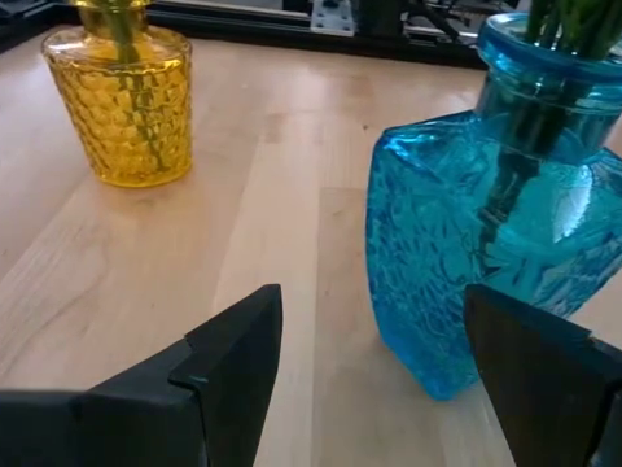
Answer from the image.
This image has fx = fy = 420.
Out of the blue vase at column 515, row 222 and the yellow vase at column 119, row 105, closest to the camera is the blue vase.
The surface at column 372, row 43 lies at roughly 48.9 centimetres from the camera.
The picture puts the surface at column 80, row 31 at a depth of 23.7 centimetres.
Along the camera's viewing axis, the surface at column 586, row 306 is 20.6 centimetres out.
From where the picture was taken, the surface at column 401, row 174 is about 12.4 centimetres away.
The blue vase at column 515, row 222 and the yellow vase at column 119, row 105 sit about 20.9 centimetres from each other.
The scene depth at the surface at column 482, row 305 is 9.3 centimetres.
